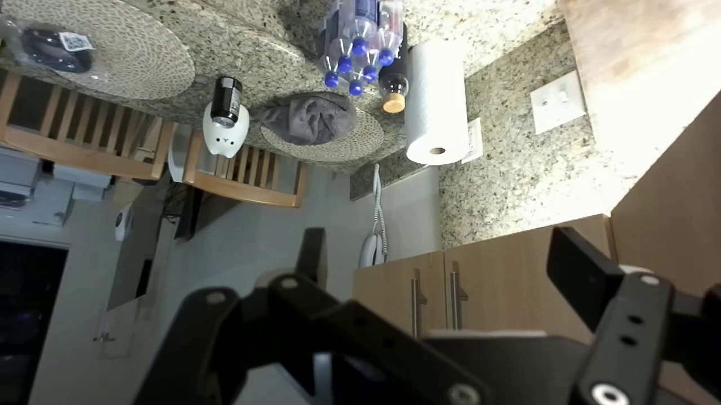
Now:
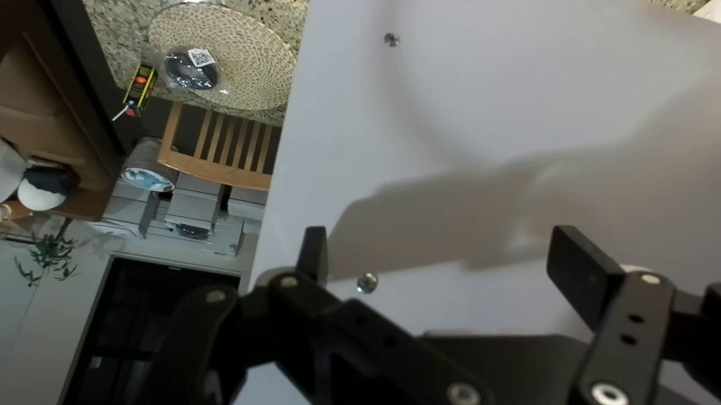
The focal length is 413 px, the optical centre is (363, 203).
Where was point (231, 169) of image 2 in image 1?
[90, 152]
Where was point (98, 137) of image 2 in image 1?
out of view
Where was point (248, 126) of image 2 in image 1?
[109, 108]
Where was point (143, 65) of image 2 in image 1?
out of view
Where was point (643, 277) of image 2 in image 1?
on the gripper
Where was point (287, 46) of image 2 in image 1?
[185, 47]
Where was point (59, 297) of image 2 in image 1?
out of view
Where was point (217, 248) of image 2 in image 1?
[37, 216]
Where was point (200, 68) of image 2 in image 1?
[73, 52]
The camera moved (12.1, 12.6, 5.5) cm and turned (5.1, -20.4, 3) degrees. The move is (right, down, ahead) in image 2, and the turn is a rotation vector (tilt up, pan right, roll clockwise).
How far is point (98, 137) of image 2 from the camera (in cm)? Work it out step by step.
Same point in image 1: out of view, so can't triangulate
Estimated depth ≈ 297.4 cm
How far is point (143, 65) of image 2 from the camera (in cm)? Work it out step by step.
Same point in image 1: out of view, so can't triangulate
Estimated depth ≈ 111.3 cm
